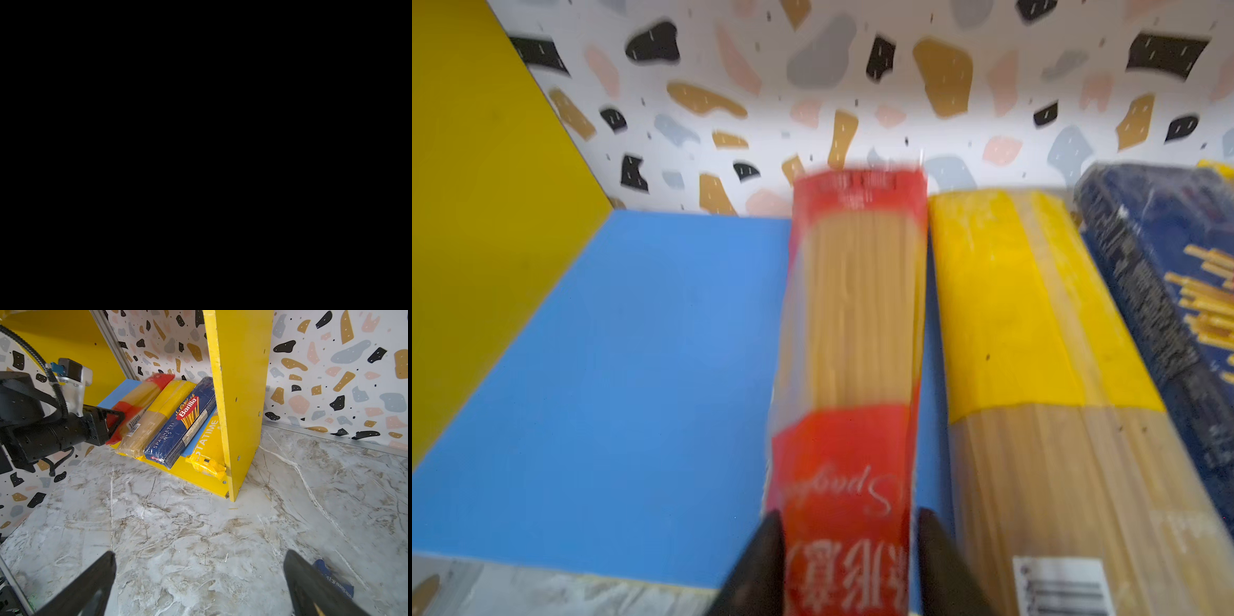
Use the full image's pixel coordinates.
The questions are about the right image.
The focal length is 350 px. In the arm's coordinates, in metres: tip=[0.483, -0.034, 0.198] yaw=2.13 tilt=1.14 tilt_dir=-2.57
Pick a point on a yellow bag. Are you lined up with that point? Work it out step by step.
Yellow bag: at (1013, 338)
Going straight down, the gripper lands at: (853, 535)
Gap right in the picture ≈ 0.067 m
Gap up in the picture ≈ 0.070 m
Picture right, in the arm's axes = (cos(yaw), sin(yaw)) = (cos(2.13), sin(2.13)) = (-0.531, 0.848)
Picture up, in the arm's axes = (-sin(yaw), cos(yaw)) = (-0.848, -0.531)
Move = gap right · picture right + gap up · picture up = 0.067 · (-0.531, 0.848) + 0.070 · (-0.848, -0.531) = (-0.095, 0.020) m
New position = tip + move = (0.483, -0.034) + (-0.095, 0.020) = (0.388, -0.014) m
Length of the move = √((-0.095)² + 0.020²) = 0.097 m
Lined up (within 0.02 m)? 0.097 ≥ 0.02, so no
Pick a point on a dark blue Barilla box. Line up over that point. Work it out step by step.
Dark blue Barilla box: at (1210, 348)
Going straight down, the gripper lands at: (853, 535)
Gap right in the picture ≈ 0.142 m
Gap up in the picture ≈ 0.062 m
Picture right, in the arm's axes = (cos(yaw), sin(yaw)) = (cos(2.13), sin(2.13)) = (-0.531, 0.848)
Picture up, in the arm's axes = (-sin(yaw), cos(yaw)) = (-0.848, -0.531)
Move = gap right · picture right + gap up · picture up = 0.142 · (-0.531, 0.848) + 0.062 · (-0.848, -0.531) = (-0.128, 0.087) m
New position = tip + move = (0.483, -0.034) + (-0.128, 0.087) = (0.355, 0.053) m
Length of the move = √((-0.128)² + 0.087²) = 0.155 m
Lined up before moving (within 0.02 m)? 0.155 ≥ 0.02, so no
